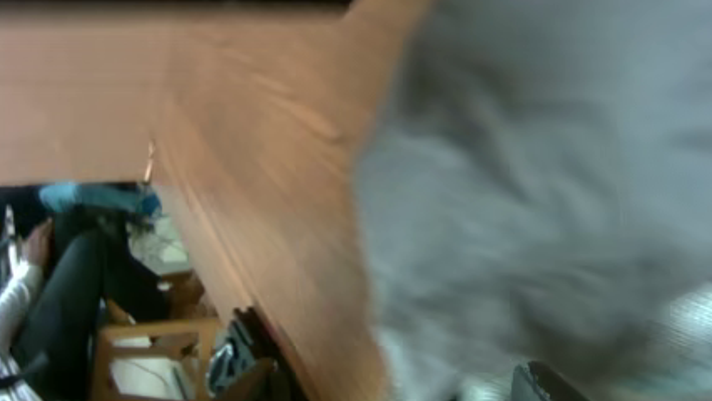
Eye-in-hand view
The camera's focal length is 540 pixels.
How far off is the point at x=569, y=201 from whoever took this picture? Tell me briefly.
Answer: The point at x=569, y=201 is at a depth of 21.1 cm.
Please compare the point at x=144, y=89 and the point at x=540, y=228 and say which is nearer to the camera. Answer in a sentence.
Answer: Of the point at x=144, y=89 and the point at x=540, y=228, the lower depth value goes to the point at x=540, y=228.
Is the point at x=117, y=122 nearer the camera than the point at x=465, y=126 is? (yes/no)
Answer: No.
Which one's further back, the point at x=528, y=214 or the point at x=84, y=91? Answer in a sentence.
Answer: In this photo, of the point at x=528, y=214 and the point at x=84, y=91, the more distant one is the point at x=84, y=91.
Please determine how far apart the point at x=144, y=89 and the point at x=569, y=201 are. Answer in a sentence.
Answer: The point at x=569, y=201 lies at a distance from the point at x=144, y=89 of about 73.9 cm.
How much distance lies between the point at x=540, y=228 and the point at x=528, y=214, point to point? Answer in a sentence.
Answer: The direct distance between the point at x=540, y=228 and the point at x=528, y=214 works out to 0.7 cm.
